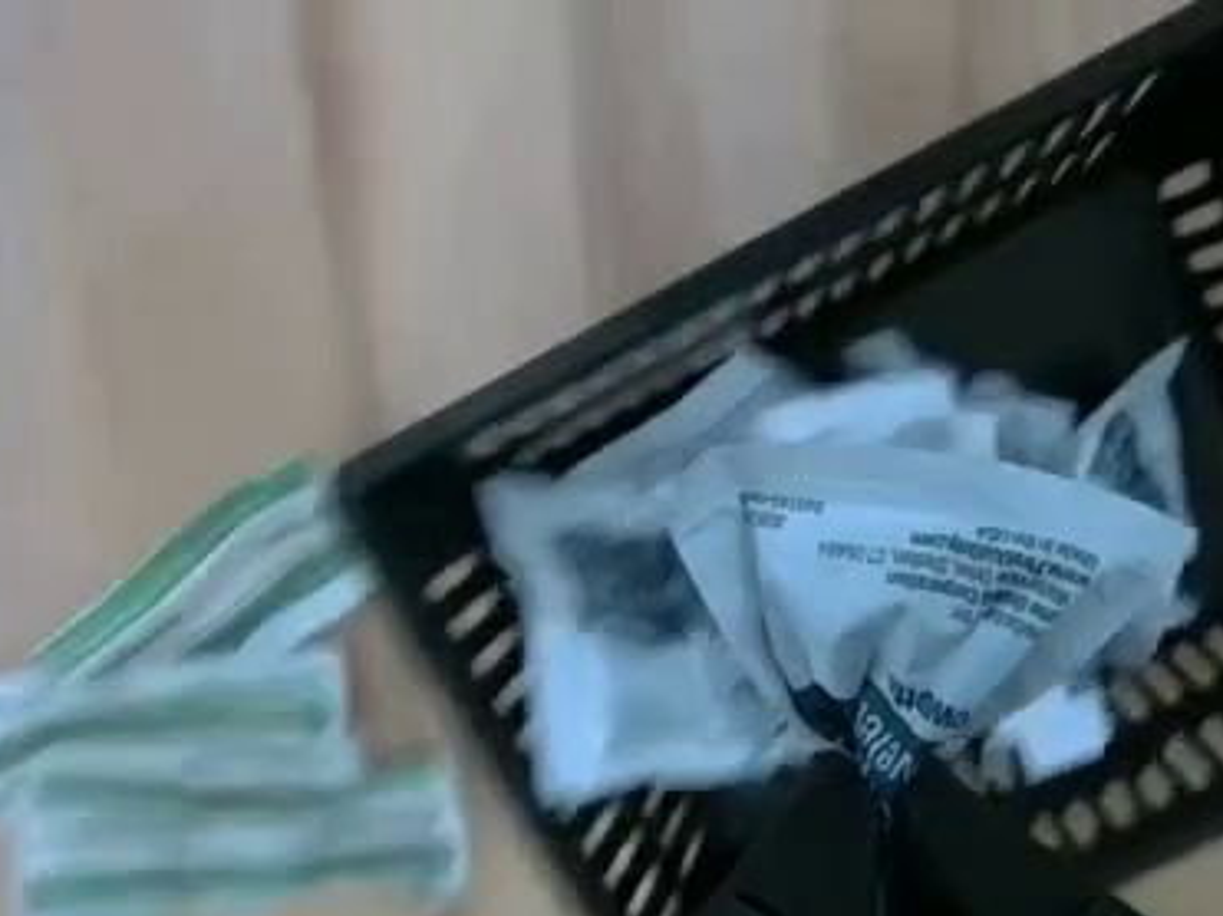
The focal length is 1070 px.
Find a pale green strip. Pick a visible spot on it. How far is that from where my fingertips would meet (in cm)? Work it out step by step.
Where the fingertips would meet: at (869, 790), depth ≈ 11.0 cm
Pale green strip: at (84, 637), depth ≈ 20.3 cm
Ahead = object depth − fingertip depth = 20.3 − 11.0 = 9.3 cm
Right of the fingertips ≈ -14.1 cm
Down from the fingertips ≈ -1.3 cm
Distance = √(ahead² + right² + down²) = √(9.3² + (-14.1)² + (-1.3)²) = 16.9 cm
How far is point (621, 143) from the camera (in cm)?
18.9
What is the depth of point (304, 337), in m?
0.20
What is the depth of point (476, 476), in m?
0.17
